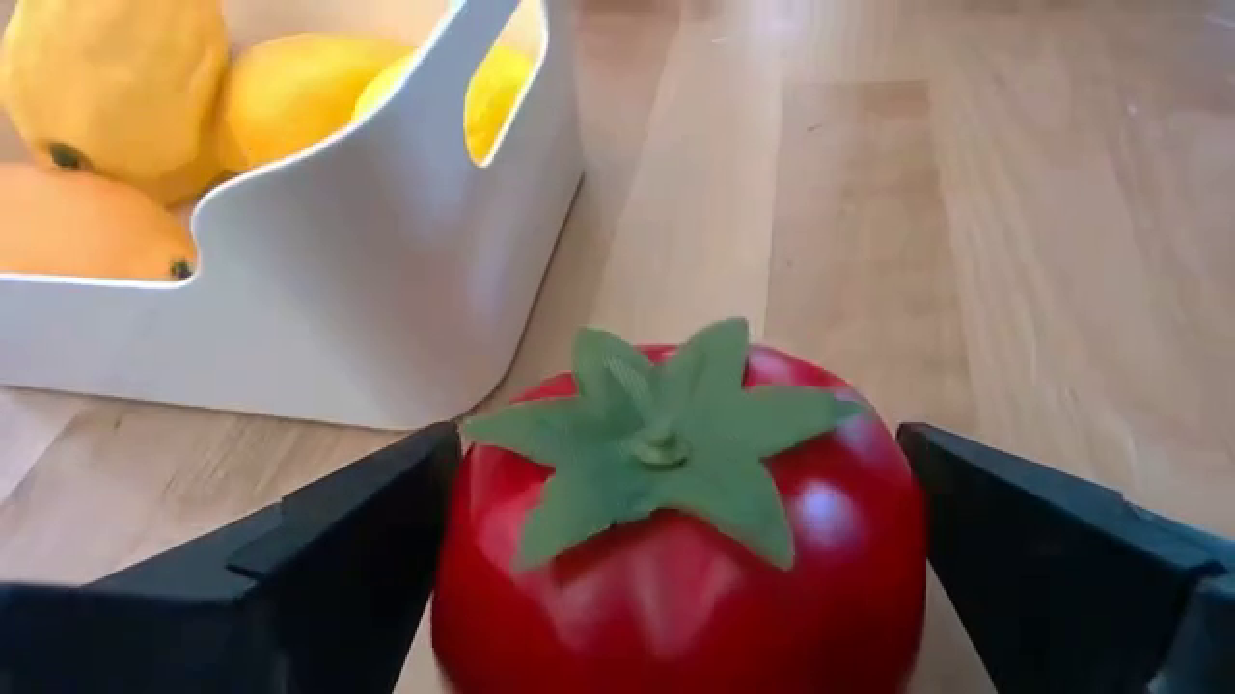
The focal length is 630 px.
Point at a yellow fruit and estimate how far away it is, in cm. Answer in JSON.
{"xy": [298, 78], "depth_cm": 17.7}
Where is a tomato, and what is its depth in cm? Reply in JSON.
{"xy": [658, 613], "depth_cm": 6.3}
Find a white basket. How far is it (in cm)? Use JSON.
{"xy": [344, 319], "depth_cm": 11.9}
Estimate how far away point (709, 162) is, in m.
0.204
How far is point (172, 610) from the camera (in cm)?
4.9
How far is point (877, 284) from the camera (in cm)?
16.3
